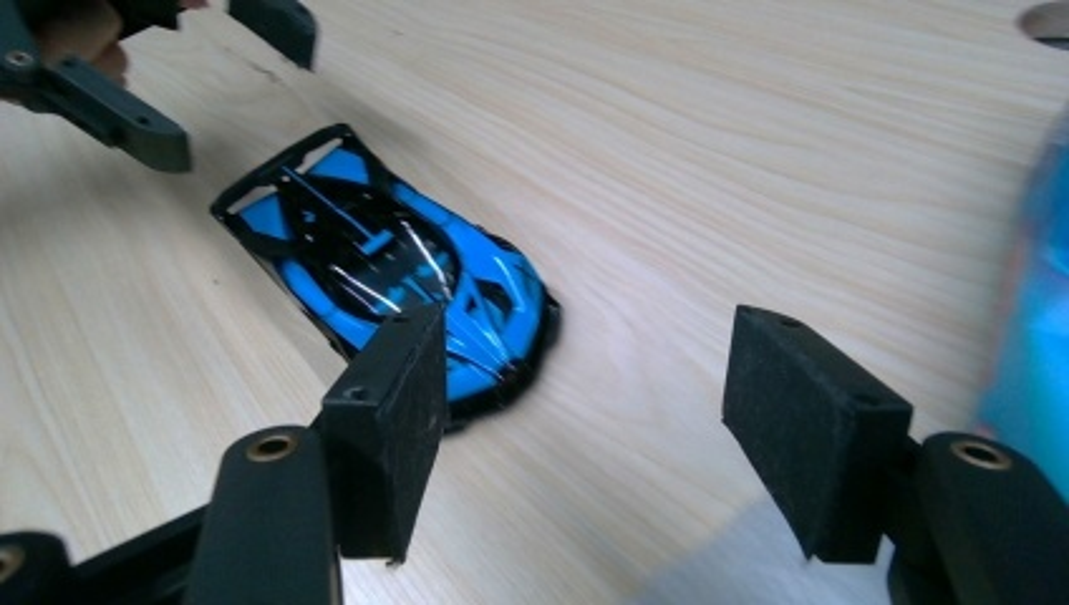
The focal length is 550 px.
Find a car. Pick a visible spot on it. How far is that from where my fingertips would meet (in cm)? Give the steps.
Where the fingertips would meet: pixel (577, 334), depth ≈ 11.2 cm
Car: pixel (361, 245), depth ≈ 19.7 cm
Ahead = object depth − fingertip depth = 19.7 − 11.2 = 8.5 cm
Right of the fingertips ≈ -7.1 cm
Down from the fingertips ≈ -2.7 cm
Distance = √(ahead² + right² + down²) = √(8.5² + (-7.1)² + (-2.7)²) = 11.4 cm
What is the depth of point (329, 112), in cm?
31.7
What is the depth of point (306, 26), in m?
0.22
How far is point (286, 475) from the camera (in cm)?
6.0
